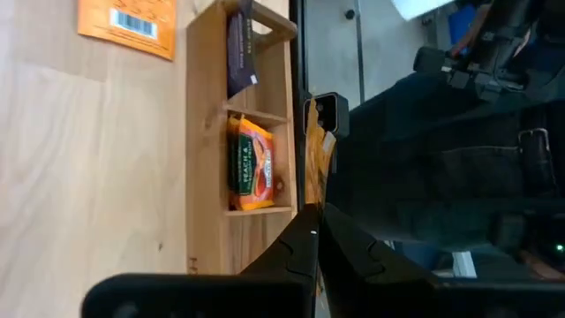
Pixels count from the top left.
<question>Checking: how far is point [131, 21] from my camera right now? Answer in a sentence.</question>
<answer>The depth is 20.7 cm.</answer>
<question>is point [101, 47] behind point [11, 133] depth-wise
Yes or no?</question>
<answer>yes</answer>
<question>Would you say point [176, 32] sits under 20 cm away from the camera? Yes or no?</question>
<answer>no</answer>
